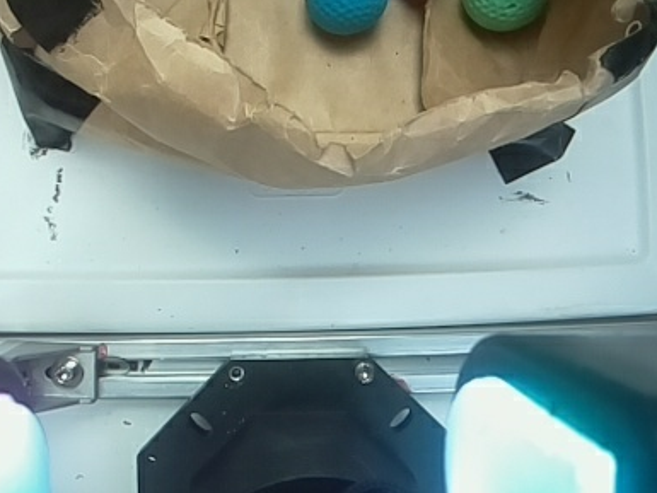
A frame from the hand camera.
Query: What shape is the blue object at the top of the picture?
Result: It looks round, like a ball.
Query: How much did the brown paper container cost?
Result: Can't tell from the photo.
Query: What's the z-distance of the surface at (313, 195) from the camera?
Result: 281 millimetres.
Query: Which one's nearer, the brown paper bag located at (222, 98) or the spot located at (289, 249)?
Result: The brown paper bag.
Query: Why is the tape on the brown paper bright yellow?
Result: The tape on the brown paper is actually black, not yellow.
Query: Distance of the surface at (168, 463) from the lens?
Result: 255 millimetres.
